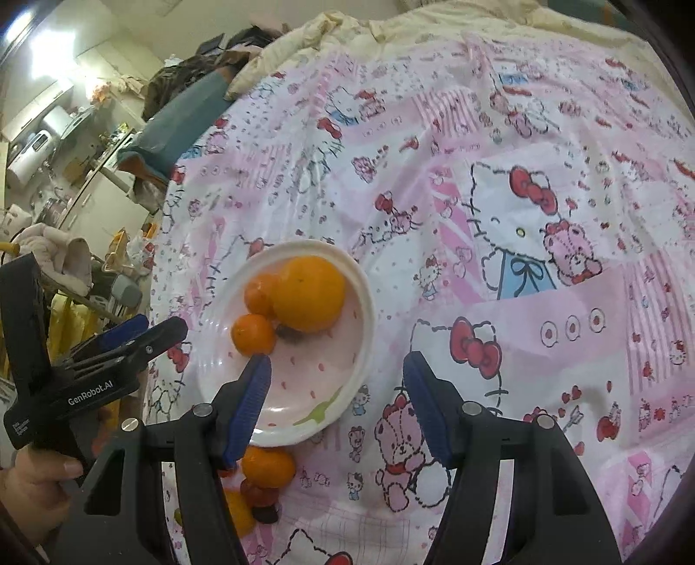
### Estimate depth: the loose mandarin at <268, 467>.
6.7 inches.

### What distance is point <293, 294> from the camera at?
8.3 inches.

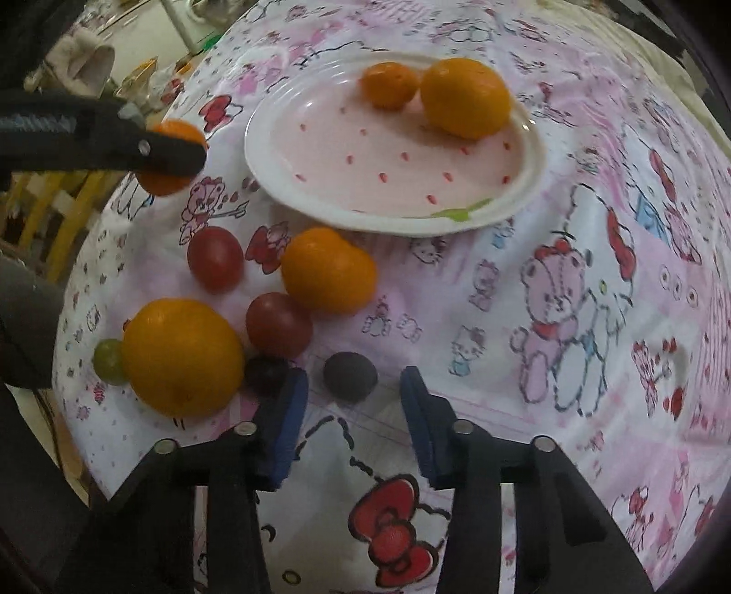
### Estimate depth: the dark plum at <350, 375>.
4.9 inches.

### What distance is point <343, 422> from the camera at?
4.7 inches.

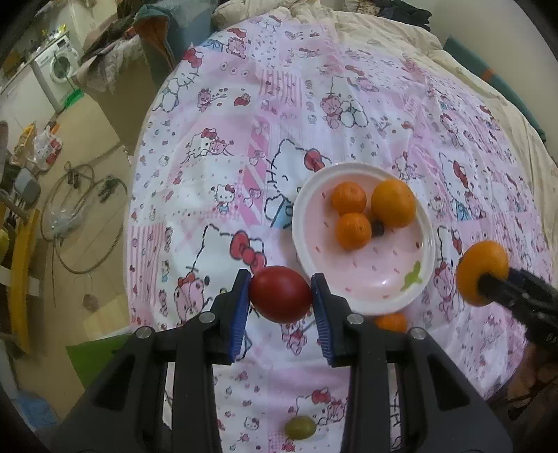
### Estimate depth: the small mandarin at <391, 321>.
7.5 inches.

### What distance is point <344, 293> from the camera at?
8.5 inches.

